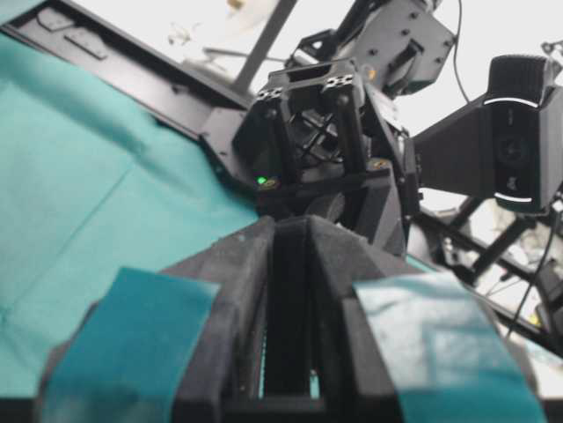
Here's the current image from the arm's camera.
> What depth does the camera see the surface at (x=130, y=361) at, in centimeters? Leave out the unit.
6.9
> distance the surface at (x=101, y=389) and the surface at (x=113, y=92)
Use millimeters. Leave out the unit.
662
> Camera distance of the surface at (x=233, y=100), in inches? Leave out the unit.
33.0
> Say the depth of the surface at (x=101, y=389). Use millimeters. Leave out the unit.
65
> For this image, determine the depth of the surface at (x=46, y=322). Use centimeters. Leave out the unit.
42.0
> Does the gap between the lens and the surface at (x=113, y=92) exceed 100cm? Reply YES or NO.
NO
